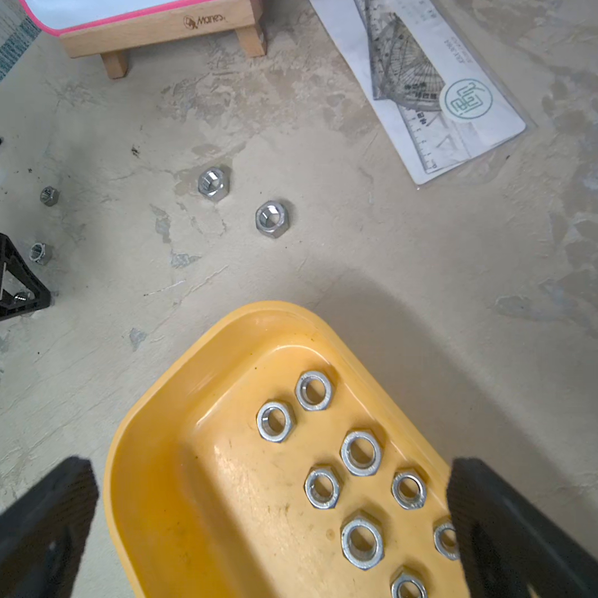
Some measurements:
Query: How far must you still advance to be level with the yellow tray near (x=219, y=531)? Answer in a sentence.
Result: The approach-axis offset between the TCP and the yellow tray near (x=219, y=531) is 3.6 inches.
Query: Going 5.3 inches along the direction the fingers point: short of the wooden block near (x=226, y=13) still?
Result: Yep.
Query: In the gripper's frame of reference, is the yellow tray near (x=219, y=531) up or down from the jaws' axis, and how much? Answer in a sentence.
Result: The gripper's vertical error to the yellow tray near (x=219, y=531), expressed in its own frame, is 6.8 inches down.
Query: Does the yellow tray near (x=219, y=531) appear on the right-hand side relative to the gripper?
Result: Nope.
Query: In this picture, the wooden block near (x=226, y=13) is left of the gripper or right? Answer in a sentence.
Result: The wooden block near (x=226, y=13) lies to the gripper's left.
